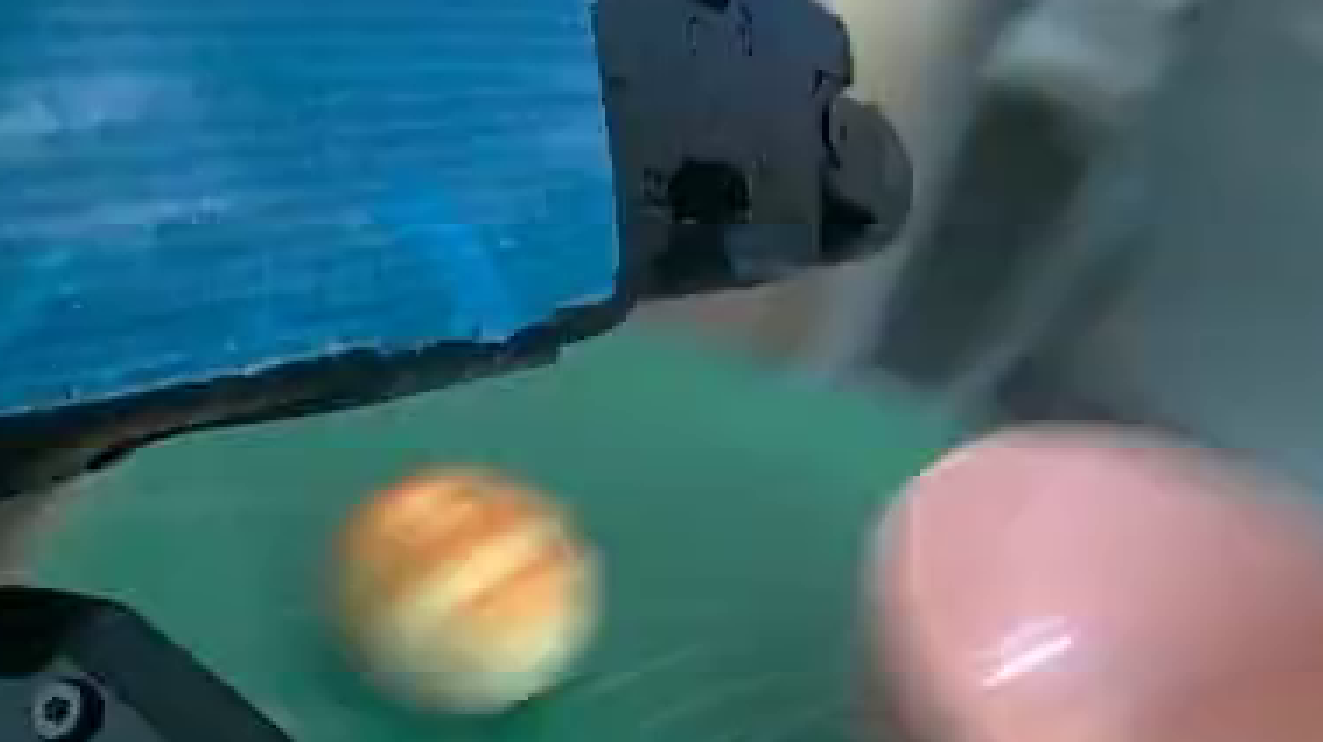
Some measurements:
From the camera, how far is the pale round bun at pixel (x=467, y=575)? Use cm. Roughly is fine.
39 centimetres
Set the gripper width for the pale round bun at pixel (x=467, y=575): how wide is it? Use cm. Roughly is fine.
8 centimetres
